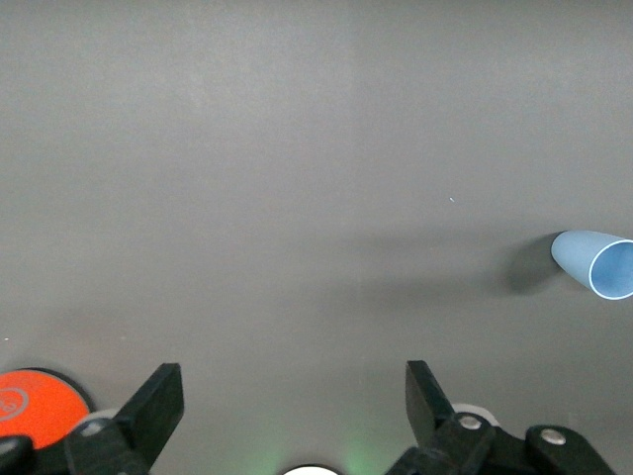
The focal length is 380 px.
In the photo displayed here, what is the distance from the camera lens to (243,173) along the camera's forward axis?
54.0 cm

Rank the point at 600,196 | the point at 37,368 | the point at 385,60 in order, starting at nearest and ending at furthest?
the point at 385,60 < the point at 600,196 < the point at 37,368

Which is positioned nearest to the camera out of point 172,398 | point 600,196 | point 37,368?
point 172,398

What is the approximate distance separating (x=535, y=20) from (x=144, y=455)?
2.012 ft

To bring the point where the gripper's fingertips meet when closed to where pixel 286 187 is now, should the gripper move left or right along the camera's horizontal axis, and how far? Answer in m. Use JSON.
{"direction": "left", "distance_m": 0.037}

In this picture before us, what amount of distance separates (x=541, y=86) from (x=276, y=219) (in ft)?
1.329

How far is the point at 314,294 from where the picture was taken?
58.6cm

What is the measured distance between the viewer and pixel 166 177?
541 mm

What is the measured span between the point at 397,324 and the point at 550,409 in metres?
0.311

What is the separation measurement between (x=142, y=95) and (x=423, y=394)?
535 millimetres

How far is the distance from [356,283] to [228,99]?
318 millimetres

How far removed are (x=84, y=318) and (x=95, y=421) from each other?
572 millimetres

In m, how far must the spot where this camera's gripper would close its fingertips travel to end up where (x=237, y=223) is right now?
0.418

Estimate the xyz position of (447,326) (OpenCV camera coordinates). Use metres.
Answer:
(0.201, 0.132, 0.600)

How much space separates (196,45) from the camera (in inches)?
19.59

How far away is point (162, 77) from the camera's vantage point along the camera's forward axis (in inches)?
19.98

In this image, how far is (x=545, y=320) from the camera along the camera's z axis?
23.58 inches

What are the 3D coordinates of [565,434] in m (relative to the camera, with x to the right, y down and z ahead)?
(0.062, 0.049, 0.096)

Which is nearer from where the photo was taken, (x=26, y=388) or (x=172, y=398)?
(x=172, y=398)

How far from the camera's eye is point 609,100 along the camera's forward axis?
517mm

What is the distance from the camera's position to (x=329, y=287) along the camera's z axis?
1.914 ft

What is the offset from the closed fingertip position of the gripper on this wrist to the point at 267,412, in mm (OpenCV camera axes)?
(-77, 223, 474)

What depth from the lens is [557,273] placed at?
58.0 centimetres

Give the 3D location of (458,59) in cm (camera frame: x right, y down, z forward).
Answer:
(18.4, -24.1, 50.4)

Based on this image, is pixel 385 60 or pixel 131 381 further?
pixel 131 381

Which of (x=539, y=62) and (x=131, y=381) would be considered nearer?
(x=539, y=62)

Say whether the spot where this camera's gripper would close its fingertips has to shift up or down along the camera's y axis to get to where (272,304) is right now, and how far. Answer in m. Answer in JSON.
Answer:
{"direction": "down", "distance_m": 0.034}
